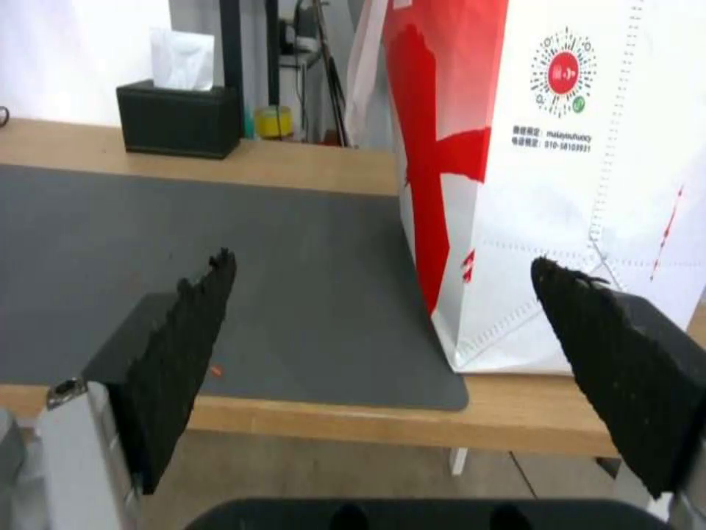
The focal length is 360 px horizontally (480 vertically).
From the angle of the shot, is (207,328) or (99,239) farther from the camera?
(99,239)

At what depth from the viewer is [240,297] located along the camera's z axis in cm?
39.9

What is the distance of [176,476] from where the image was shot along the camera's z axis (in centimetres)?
114.5

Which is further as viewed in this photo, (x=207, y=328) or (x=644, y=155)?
(x=644, y=155)

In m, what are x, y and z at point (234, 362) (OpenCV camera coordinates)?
(-0.111, 0.064, 0.328)

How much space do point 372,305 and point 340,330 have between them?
56 millimetres

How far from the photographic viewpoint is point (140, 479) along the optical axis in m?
0.078

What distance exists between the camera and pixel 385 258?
50.0 centimetres

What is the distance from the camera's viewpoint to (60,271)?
0.395 m

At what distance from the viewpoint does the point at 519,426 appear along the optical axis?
0.302 meters

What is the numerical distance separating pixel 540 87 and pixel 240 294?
324 millimetres

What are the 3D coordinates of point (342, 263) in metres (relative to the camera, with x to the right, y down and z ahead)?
(-0.018, -0.006, 0.478)

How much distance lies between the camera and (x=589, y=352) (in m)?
0.101

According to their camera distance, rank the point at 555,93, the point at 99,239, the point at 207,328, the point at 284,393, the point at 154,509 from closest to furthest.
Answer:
the point at 207,328
the point at 555,93
the point at 284,393
the point at 99,239
the point at 154,509

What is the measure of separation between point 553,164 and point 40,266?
52.2cm

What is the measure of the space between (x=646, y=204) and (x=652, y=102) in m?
0.055

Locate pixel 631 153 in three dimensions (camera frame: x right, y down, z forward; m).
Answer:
(0.192, -0.061, 0.245)

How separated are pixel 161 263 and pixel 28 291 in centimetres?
12.5

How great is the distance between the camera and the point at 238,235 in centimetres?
50.0

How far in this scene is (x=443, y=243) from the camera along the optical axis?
289 millimetres

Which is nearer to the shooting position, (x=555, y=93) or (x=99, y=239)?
(x=555, y=93)

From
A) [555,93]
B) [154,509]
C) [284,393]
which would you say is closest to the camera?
[555,93]

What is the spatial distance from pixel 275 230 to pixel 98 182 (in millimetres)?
315
